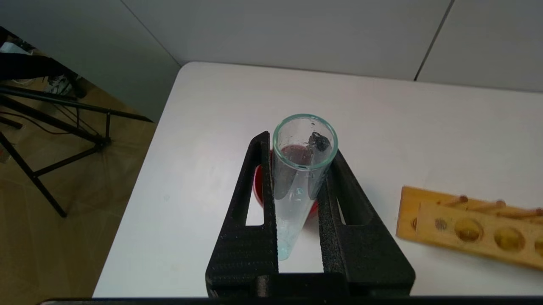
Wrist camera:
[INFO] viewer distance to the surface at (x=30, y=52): 1861 mm.
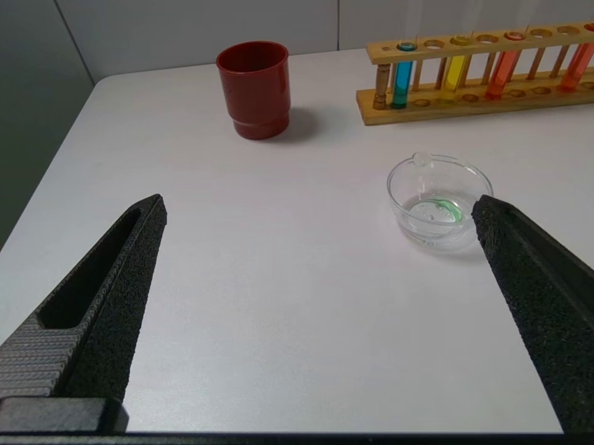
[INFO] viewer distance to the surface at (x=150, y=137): 502 mm.
